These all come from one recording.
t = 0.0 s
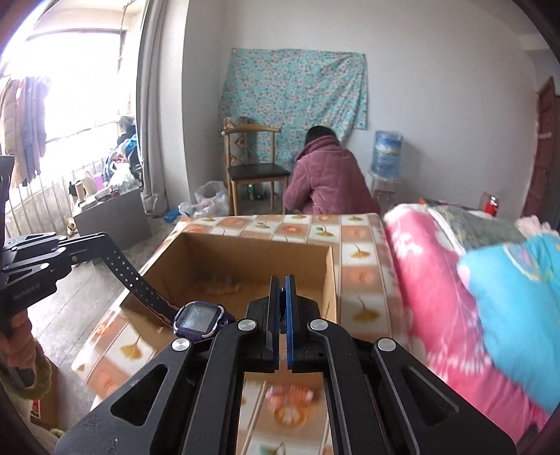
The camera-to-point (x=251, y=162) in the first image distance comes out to one hundred ninety-two centimetres.
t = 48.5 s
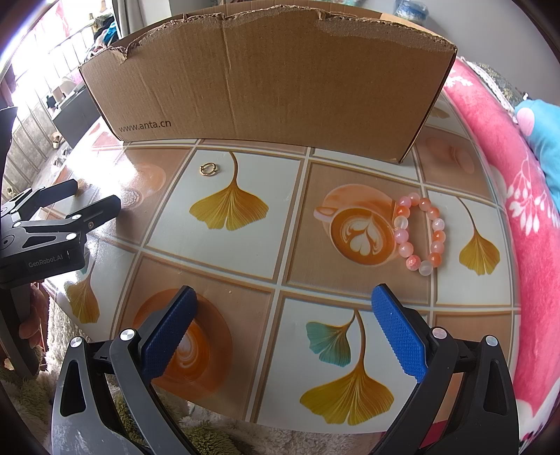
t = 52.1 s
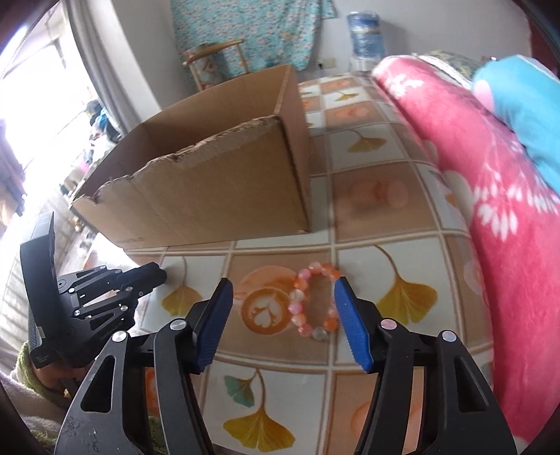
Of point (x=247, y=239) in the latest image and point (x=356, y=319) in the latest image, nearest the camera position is point (x=356, y=319) in the latest image.
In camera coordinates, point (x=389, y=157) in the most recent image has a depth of twenty-two centimetres.
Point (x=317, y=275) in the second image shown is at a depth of twelve centimetres.
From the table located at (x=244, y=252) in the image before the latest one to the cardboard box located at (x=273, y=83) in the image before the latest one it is eleven centimetres.
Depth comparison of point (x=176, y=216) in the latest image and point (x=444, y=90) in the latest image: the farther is point (x=444, y=90) in the latest image.
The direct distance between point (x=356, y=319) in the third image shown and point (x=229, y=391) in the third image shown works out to twelve centimetres.
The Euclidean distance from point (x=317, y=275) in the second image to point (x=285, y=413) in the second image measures eight centimetres.
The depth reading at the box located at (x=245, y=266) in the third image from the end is thirty-nine centimetres.
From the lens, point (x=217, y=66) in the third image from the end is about one hundred fifty-three centimetres away.
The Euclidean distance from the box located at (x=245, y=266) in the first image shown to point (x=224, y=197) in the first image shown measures one hundred thirty-four centimetres.
